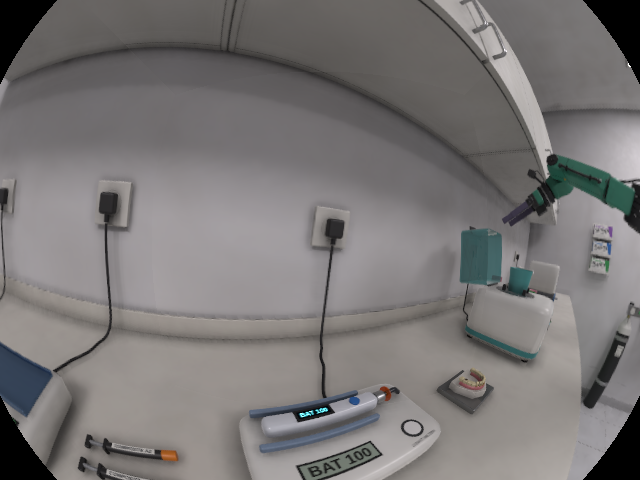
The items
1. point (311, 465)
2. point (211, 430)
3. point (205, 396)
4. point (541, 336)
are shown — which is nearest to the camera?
point (311, 465)

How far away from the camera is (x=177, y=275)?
345 mm

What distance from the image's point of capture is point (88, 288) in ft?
0.823

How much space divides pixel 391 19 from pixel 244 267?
529mm

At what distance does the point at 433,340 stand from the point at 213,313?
0.553m

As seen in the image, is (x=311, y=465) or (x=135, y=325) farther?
(x=135, y=325)

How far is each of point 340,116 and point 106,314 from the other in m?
0.686

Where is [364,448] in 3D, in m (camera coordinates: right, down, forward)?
(0.049, 0.229, 0.152)

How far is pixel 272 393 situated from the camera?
0.269 m

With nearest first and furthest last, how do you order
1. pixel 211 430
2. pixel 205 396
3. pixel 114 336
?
pixel 211 430
pixel 205 396
pixel 114 336

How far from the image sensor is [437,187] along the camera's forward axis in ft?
2.029

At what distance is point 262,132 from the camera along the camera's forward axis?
0.379 meters

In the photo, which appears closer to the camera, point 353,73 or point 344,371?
point 344,371

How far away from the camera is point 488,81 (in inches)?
10.14

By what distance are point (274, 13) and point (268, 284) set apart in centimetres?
52.4

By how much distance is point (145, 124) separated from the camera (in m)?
0.274

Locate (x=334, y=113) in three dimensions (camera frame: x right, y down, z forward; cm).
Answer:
(3.4, -29.3, 43.7)

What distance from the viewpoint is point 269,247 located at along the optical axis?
0.418 metres

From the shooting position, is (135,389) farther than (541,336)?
No

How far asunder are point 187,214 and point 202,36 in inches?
14.82

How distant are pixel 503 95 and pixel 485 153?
1.199 feet

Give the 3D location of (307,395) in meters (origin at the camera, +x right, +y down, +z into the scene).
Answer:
(-0.020, 0.246, 0.277)

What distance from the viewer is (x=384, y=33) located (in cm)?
23.8
